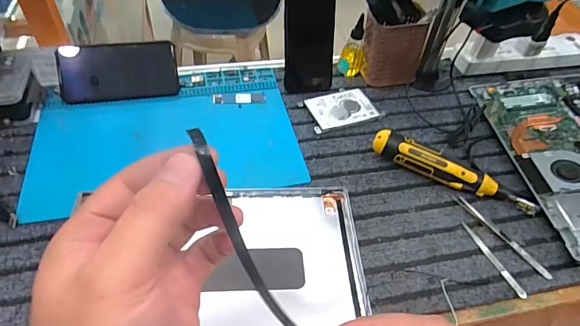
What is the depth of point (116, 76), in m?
0.581
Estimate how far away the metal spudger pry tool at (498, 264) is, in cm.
46.4
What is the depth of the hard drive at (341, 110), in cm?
60.6
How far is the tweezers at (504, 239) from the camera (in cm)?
48.4
